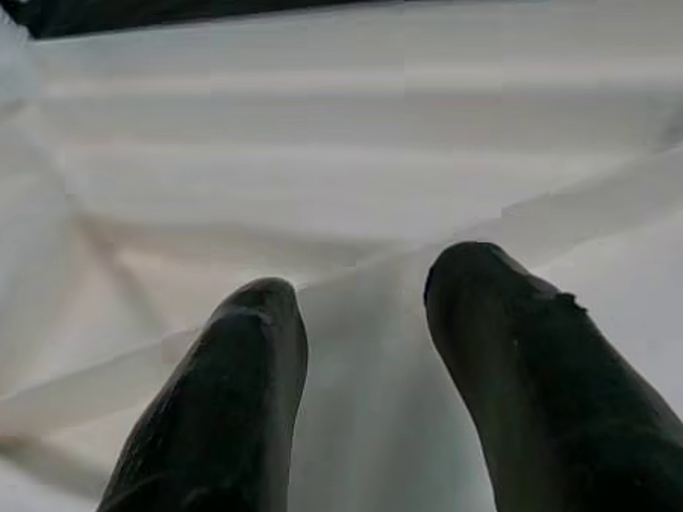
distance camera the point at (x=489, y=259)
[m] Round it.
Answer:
0.09 meters
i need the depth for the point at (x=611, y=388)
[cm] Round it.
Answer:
6 centimeters
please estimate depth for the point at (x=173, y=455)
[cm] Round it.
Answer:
6 centimeters
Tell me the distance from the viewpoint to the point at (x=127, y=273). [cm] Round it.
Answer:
26 centimeters
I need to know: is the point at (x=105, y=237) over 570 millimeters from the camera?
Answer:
No
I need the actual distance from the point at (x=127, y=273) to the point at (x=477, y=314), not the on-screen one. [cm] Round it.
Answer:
21 centimeters
